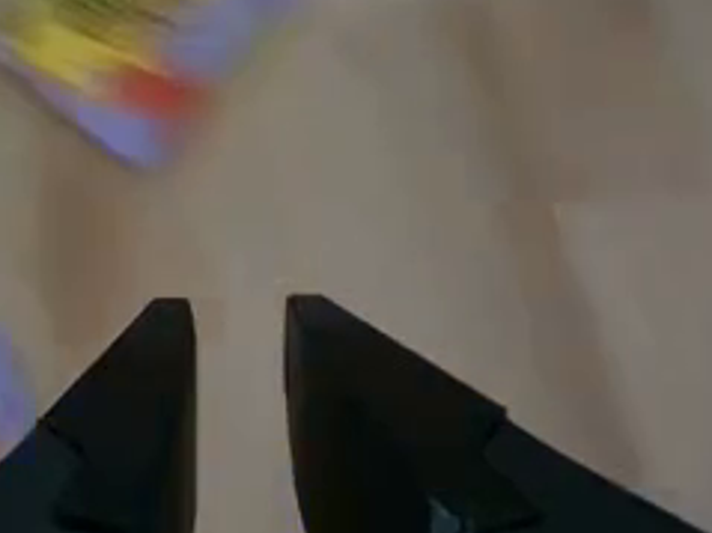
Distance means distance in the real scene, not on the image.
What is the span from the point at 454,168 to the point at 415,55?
3.9 cm

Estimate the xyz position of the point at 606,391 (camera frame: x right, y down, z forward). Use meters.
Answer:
(0.058, 0.029, 0.256)

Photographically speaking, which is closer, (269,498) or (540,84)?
(269,498)

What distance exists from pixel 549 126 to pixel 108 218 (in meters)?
0.127

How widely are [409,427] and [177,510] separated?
19mm

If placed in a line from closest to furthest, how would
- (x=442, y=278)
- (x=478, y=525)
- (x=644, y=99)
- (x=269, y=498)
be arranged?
(x=478, y=525), (x=269, y=498), (x=442, y=278), (x=644, y=99)

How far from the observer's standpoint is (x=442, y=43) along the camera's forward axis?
0.295 m

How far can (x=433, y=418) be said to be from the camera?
3.11 inches

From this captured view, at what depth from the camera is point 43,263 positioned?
26.8 centimetres

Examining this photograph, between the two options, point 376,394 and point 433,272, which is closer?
point 376,394

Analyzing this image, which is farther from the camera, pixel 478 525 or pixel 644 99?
pixel 644 99

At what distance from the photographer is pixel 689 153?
28.1cm

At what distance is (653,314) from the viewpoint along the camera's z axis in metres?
0.264

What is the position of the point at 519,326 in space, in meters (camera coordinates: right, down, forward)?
(0.040, 0.014, 0.262)

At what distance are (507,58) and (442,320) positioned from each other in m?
0.083

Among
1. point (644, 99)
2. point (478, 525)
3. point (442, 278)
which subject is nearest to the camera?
point (478, 525)

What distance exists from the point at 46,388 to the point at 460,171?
0.129 m

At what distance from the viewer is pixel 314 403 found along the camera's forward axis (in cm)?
9.2

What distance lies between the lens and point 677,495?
24.7cm

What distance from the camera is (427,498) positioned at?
68mm

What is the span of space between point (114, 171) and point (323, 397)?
0.672 feet

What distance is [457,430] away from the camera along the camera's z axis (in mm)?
77

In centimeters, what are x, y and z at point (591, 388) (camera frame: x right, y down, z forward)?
(5.5, 2.9, 25.6)
